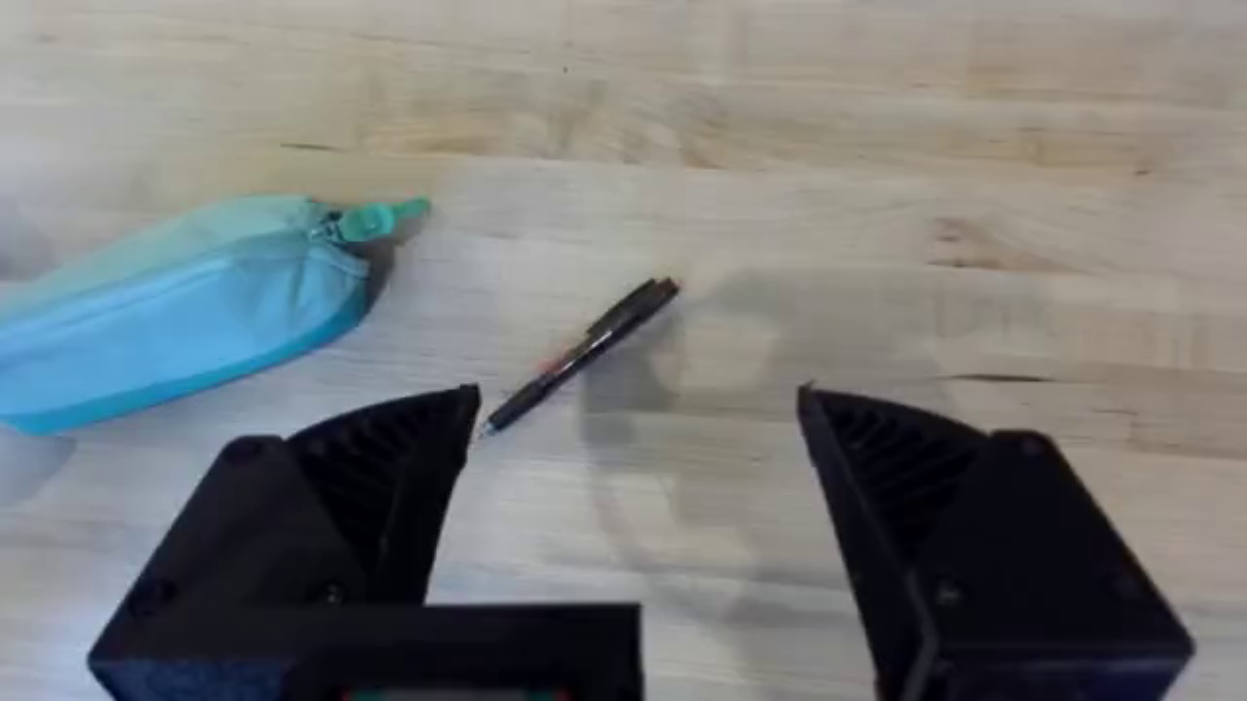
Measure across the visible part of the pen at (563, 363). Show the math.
True span ≈ 13.3 cm
Edge pixels: (482, 426), (672, 280)
Span in pixels = √((672 − 482)² + (426 − 280)²) = 240 px
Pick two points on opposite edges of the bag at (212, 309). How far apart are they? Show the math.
True span ≈ 8.7 cm
Edge pixels: (182, 217), (235, 376)
Span in pixels = √((235 − 182)² + (376 − 217)²) = 168 px
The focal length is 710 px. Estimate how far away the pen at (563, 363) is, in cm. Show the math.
Depth = focal length × true span ÷ span in pixels = 710 × 13.3 ÷ 240 = 39.3 cm
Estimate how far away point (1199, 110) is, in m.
0.372
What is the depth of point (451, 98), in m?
0.405
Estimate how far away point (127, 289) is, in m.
0.322
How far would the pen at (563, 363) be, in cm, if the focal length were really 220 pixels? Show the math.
Depth = focal length × true span ÷ span in pixels = 220 × 13.3 ÷ 240 = 12.2 cm
